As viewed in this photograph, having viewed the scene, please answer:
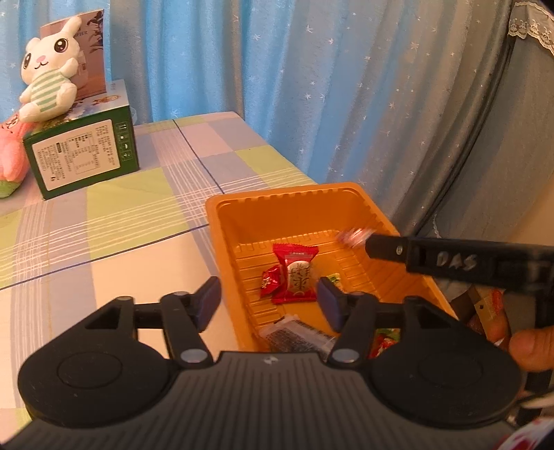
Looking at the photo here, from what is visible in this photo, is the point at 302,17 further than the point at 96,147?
Yes

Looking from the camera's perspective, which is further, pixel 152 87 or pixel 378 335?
pixel 152 87

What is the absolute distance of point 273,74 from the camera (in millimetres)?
695

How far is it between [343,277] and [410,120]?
0.81 meters

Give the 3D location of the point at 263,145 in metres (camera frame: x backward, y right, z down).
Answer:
(-0.542, -0.014, -0.157)

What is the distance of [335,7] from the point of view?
0.52m

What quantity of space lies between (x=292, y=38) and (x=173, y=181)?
1.798 ft

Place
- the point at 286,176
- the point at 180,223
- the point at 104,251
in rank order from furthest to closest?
the point at 286,176
the point at 180,223
the point at 104,251

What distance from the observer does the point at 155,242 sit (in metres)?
0.32

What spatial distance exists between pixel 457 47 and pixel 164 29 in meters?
0.94

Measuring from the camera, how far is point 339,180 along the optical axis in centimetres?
106.1

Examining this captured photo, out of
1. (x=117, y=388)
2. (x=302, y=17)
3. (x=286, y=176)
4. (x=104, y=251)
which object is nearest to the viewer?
(x=117, y=388)

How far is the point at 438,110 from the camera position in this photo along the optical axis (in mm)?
743

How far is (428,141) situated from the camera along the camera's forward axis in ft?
2.73

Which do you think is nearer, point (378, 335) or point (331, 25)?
point (378, 335)

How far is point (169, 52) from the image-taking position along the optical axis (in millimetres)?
575

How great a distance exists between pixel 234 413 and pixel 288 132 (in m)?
0.85

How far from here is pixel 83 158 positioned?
344mm

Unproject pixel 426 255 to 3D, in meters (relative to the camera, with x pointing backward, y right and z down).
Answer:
(-0.124, 0.087, 0.020)

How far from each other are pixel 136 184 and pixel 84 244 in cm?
14.3

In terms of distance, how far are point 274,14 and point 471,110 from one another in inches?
34.41

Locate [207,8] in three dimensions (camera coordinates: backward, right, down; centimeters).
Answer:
(-49.4, -16.2, -54.8)

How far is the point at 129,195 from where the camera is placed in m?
0.37
